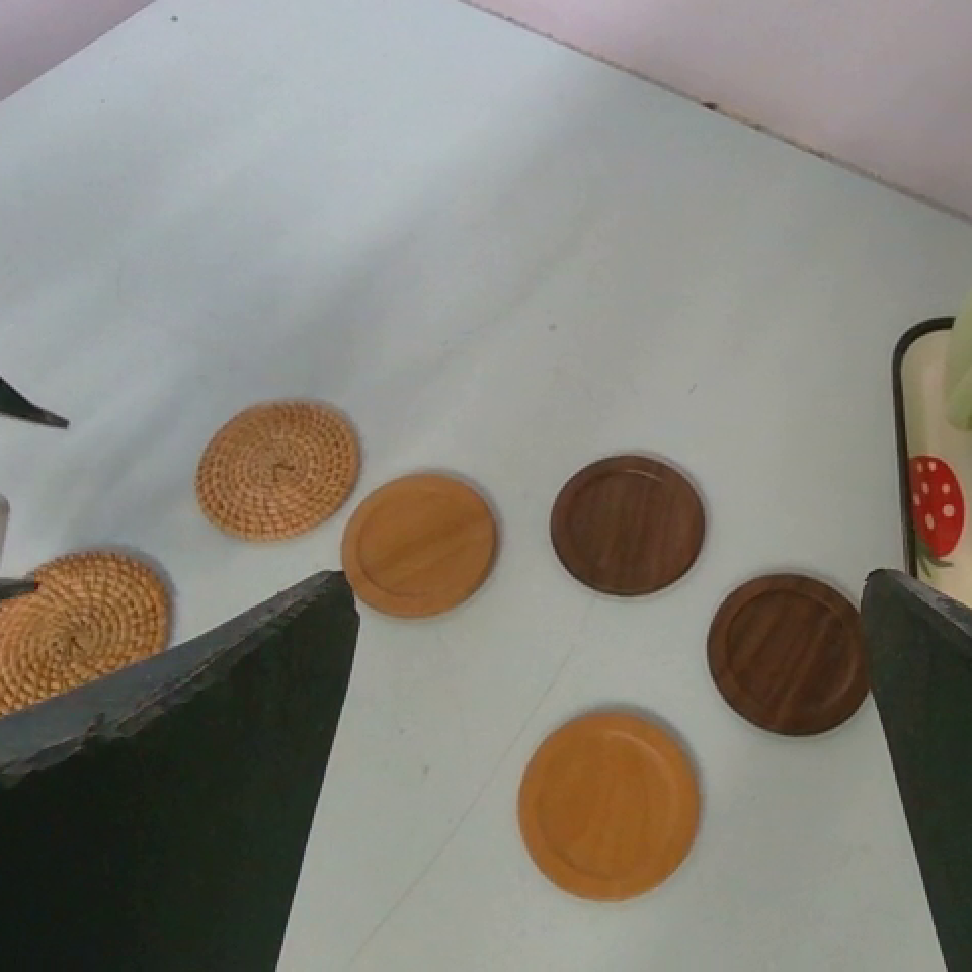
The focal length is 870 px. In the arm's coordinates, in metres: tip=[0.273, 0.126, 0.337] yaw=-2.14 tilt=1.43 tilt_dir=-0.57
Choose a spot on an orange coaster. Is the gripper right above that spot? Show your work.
Orange coaster: pixel (610, 804)
Where the gripper would land: (620, 866)
Error right in the image ≈ -0.004 m
Error up in the image ≈ 0.029 m
Image right, in the arm's axes = (cos(yaw), sin(yaw)) = (cos(-2.14), sin(-2.14)) = (-0.539, -0.842)
Image up, in the arm's axes = (-sin(yaw), cos(yaw)) = (0.842, -0.539)
Move = error right × image right + error up × image up = -0.004 × (-0.539, -0.842) + 0.029 × (0.842, -0.539) = (0.027, -0.012) m
Target = tip + move = (0.273, 0.126) + (0.027, -0.012) = (0.300, 0.114) m
Length of the move = √(0.027² + (-0.012)²) = 0.030 m
Lined up (within 0.02 m)? 0.030 ≥ 0.02, so no
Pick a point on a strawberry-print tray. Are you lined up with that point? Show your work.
Strawberry-print tray: pixel (956, 460)
Where the gripper would land: (620, 866)
Error right in the image ≈ 0.205 m
Error up in the image ≈ 0.227 m
Image right, in the arm's axes = (cos(yaw), sin(yaw)) = (cos(-2.14), sin(-2.14)) = (-0.539, -0.842)
Image up, in the arm's axes = (-sin(yaw), cos(yaw)) = (0.842, -0.539)
Move = error right × image right + error up × image up = 0.205 × (-0.539, -0.842) + 0.227 × (0.842, -0.539) = (0.081, -0.295) m
Target = tip + move = (0.273, 0.126) + (0.081, -0.295) = (0.354, -0.169) m
Length of the move = √(0.081² + (-0.295)²) = 0.306 m
Lined up (within 0.02 m)? 0.306 ≥ 0.02, so no
